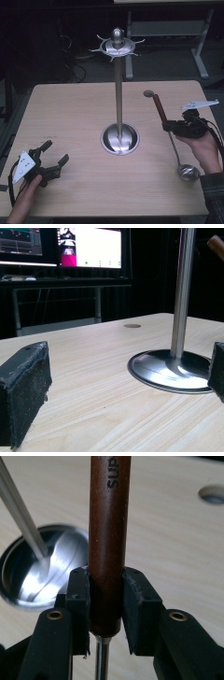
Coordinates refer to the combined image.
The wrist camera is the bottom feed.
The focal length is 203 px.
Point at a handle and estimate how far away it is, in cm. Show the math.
Location: (108, 544)
Edges: (89, 546), (125, 547)
Apparent size = sqrt((125 - 89)^2 + (547 - 546)^2) = 36 px
Real size ≈ 1.5 cm
Distance = focal length * real size / apparent size = 203 * 1.5 / 36 = 8.5 cm
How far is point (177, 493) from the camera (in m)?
0.319
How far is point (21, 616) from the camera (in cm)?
24.6
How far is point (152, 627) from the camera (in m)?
0.072
